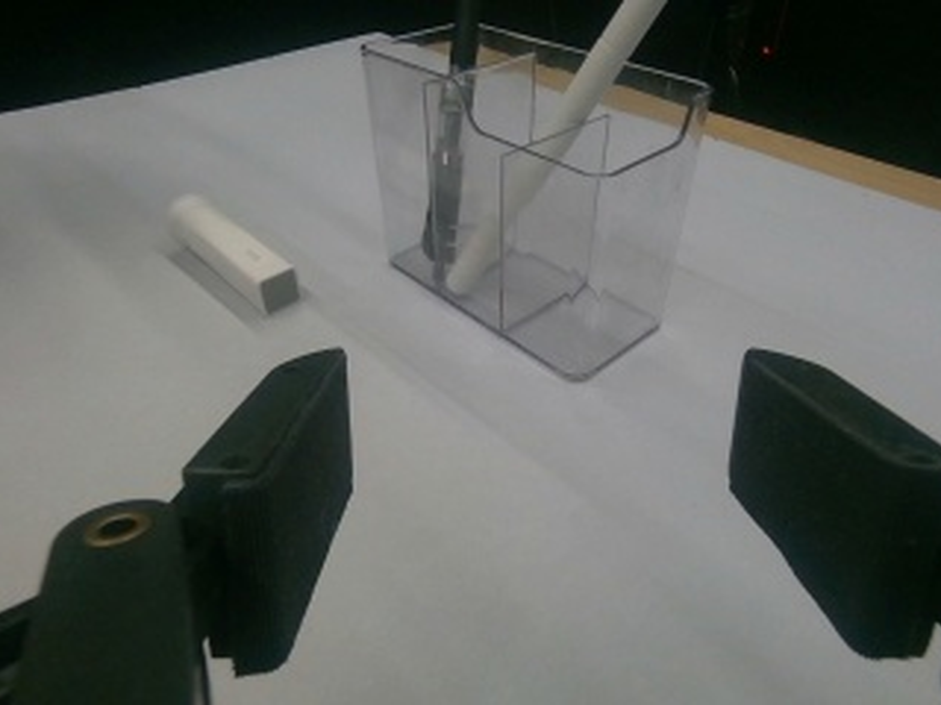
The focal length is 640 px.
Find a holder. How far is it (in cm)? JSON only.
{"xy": [530, 215], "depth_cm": 22.2}
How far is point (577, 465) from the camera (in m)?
0.22
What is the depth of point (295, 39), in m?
0.87
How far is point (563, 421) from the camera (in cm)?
23.4
